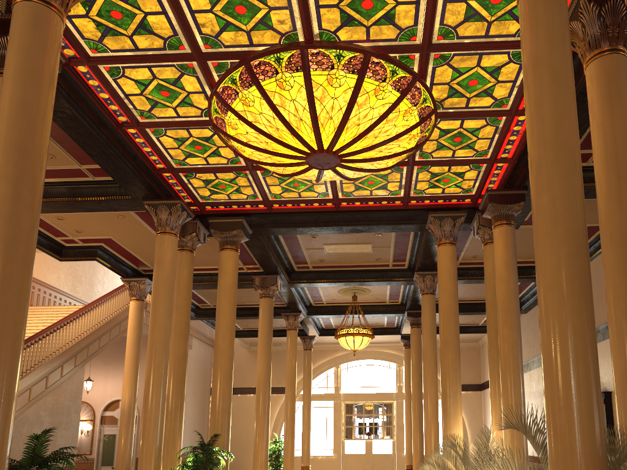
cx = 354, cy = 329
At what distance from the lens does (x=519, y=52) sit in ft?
19.3

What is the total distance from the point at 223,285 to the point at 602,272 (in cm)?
805

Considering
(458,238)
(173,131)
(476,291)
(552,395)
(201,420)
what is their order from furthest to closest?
1. (201,420)
2. (476,291)
3. (458,238)
4. (173,131)
5. (552,395)

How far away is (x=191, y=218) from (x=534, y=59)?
686 centimetres

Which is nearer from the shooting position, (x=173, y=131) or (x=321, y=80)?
(x=321, y=80)

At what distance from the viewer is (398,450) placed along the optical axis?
2445cm

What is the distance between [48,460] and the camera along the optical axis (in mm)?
4197

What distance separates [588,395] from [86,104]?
661 centimetres

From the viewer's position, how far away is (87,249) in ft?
38.6

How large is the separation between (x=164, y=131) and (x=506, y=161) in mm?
5032

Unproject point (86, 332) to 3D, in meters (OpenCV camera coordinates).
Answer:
(-7.31, 0.08, 14.48)

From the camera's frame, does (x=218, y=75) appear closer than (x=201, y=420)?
Yes

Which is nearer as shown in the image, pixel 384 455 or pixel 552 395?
pixel 552 395

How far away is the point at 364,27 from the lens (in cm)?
550

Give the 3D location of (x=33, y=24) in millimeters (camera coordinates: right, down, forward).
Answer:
(-2481, -2324, 4047)

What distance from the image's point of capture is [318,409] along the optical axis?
2506 cm

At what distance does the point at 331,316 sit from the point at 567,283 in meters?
14.3

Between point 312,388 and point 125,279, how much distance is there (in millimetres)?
13312

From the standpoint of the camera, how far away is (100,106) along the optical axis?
6715mm

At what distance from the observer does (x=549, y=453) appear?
3424 millimetres

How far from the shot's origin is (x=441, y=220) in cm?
942

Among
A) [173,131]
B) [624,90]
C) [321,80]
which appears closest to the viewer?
[624,90]

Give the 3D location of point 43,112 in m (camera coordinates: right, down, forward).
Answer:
(-2.38, -1.64, 4.02)
